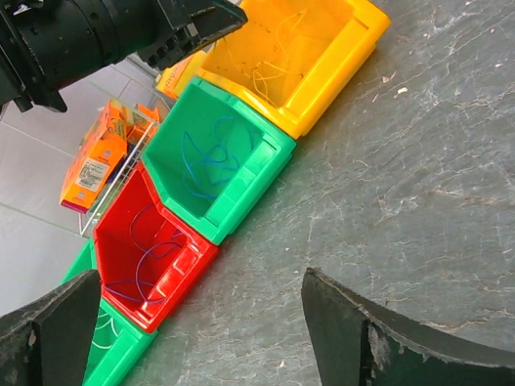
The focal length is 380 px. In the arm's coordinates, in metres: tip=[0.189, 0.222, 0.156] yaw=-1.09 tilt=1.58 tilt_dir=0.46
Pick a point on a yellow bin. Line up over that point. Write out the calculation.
Yellow bin: at (288, 63)
Where the gripper would land: (394, 368)
Offset right in the image ≈ 0.005 m, after correcting for the viewing angle (in raw pixels, the point is left of the landing spot)
Offset up in the image ≈ 0.358 m
Image right, in the arm's axes = (cos(yaw), sin(yaw)) = (cos(-1.09), sin(-1.09)) = (0.462, -0.887)
Image up, in the arm's axes = (-sin(yaw), cos(yaw)) = (0.887, 0.462)
Move = offset right × image right + offset up × image up = 0.005 × (0.462, -0.887) + 0.358 × (0.887, 0.462) = (0.320, 0.161) m
Goal = tip + move = (0.189, 0.222) + (0.320, 0.161) = (0.509, 0.383) m
Length of the move = √(0.320² + 0.161²) = 0.358 m
Lined up to begin with (within 0.02 m)? 0.358 ≥ 0.02, so no
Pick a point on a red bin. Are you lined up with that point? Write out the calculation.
Red bin: at (151, 258)
Where the gripper would land: (394, 368)
Offset right in the image ≈ -0.259 m
Offset up in the image ≈ 0.228 m
Image right, in the arm's axes = (cos(yaw), sin(yaw)) = (cos(-1.09), sin(-1.09)) = (0.462, -0.887)
Image up, in the arm's axes = (-sin(yaw), cos(yaw)) = (0.887, 0.462)
Move = offset right × image right + offset up × image up = -0.259 × (0.462, -0.887) + 0.228 × (0.887, 0.462) = (0.083, 0.335) m
Goal = tip + move = (0.189, 0.222) + (0.083, 0.335) = (0.272, 0.557) m
Length of the move = √(0.083² + 0.335²) = 0.345 m
Lined up (within 0.02 m)? 0.345 ≥ 0.02, so no
